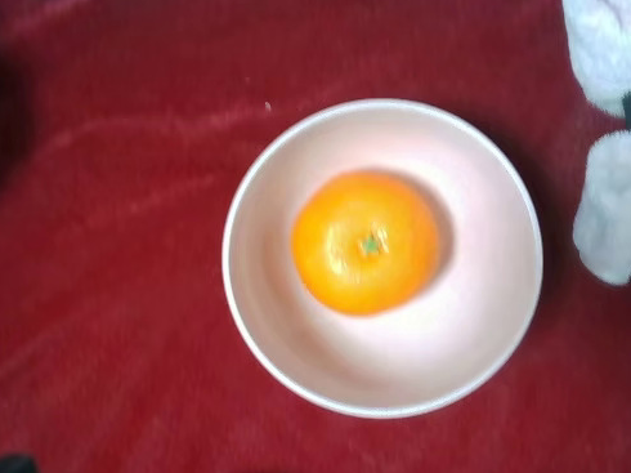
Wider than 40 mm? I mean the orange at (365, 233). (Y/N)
Y
